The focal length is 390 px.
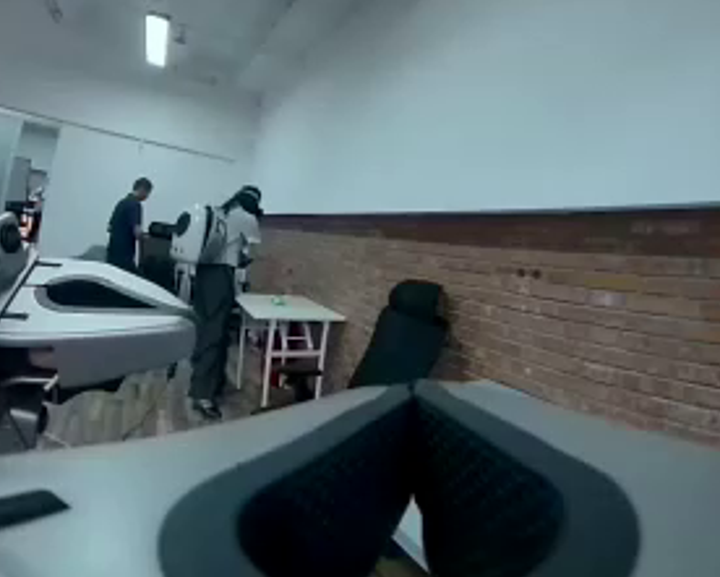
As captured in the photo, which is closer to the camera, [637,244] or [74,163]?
[637,244]

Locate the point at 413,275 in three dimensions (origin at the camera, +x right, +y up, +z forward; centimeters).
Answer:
(26.6, 6.1, 197.3)

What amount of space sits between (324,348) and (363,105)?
1.567 meters

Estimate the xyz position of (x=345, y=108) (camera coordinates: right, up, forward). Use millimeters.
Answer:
(-121, 1208, 2465)

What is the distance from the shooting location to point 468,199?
145.8 centimetres

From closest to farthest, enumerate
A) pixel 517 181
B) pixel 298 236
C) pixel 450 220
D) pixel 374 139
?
pixel 517 181 → pixel 450 220 → pixel 374 139 → pixel 298 236

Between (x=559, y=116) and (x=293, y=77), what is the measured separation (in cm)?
331.7

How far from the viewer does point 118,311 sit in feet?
0.697

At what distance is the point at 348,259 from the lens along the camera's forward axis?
2581 mm

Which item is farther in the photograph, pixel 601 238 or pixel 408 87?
pixel 408 87

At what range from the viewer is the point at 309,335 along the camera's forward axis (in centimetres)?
254.2

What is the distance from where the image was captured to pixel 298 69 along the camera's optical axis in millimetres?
3523

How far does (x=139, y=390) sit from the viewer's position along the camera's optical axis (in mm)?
2634

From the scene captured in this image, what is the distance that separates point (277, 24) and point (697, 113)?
3341mm

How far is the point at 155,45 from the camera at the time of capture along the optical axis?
120.31 inches

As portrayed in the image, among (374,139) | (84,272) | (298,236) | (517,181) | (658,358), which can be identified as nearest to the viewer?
(84,272)

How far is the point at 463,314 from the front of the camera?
1.663 metres

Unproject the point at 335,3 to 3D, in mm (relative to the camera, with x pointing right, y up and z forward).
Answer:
(-258, 2186, 2526)

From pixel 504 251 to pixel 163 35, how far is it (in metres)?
3.415

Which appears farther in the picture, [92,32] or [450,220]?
[92,32]

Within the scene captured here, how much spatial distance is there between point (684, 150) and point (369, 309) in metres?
1.815

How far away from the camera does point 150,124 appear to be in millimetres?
4179

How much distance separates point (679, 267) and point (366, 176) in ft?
5.411
